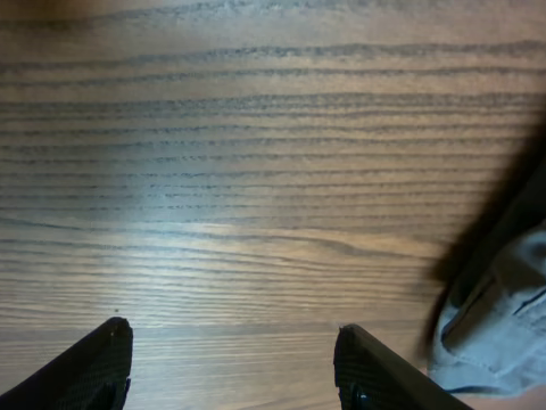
<question>What's the horizontal offset of the grey cloth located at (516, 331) from the tool tip in this view in mm?</question>
<answer>159 mm to the right.</answer>
<question>Given the gripper's current pointing direction, how far ahead of the fingertips is the grey cloth in mm?</question>
<answer>84 mm.</answer>
